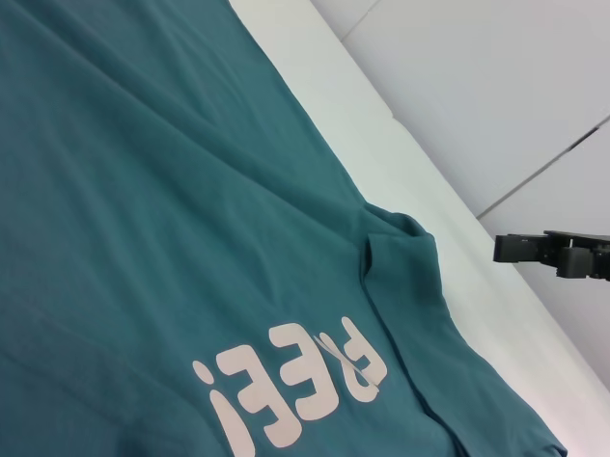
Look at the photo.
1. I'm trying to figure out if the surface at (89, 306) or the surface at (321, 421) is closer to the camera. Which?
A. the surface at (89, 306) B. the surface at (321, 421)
A
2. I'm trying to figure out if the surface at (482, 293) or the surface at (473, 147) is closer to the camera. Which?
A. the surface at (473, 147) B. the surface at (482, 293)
B
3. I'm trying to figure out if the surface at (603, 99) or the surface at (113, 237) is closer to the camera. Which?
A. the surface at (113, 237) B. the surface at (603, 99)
A
